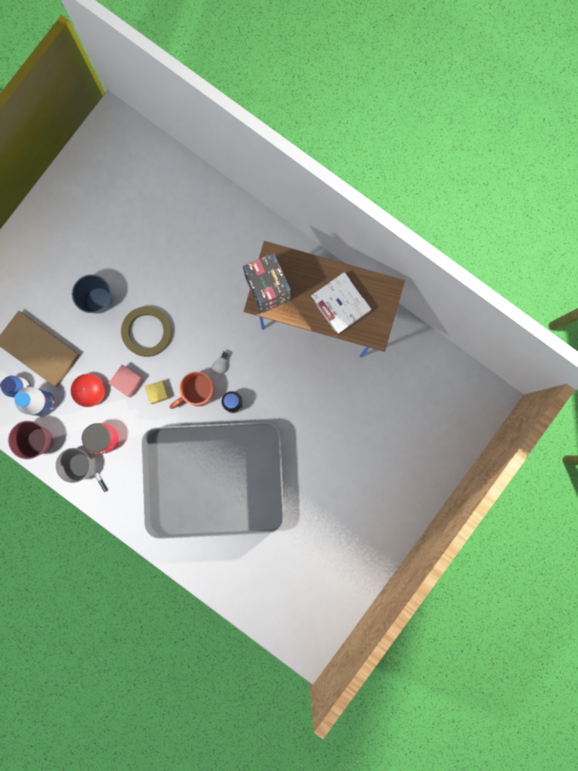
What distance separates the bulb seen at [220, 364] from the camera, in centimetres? The bulb seen at [220, 364] has a depth from the camera of 219 centimeters.
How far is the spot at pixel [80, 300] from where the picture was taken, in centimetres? The estimated depth of the spot at pixel [80, 300] from the camera is 219 centimeters.
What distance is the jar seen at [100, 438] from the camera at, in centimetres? The jar seen at [100, 438] sits 211 centimeters from the camera.
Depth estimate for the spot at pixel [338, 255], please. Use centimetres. The distance from the camera to the spot at pixel [338, 255] is 221 centimeters.
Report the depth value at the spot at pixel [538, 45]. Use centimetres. The camera sees the spot at pixel [538, 45] at a depth of 292 centimeters.
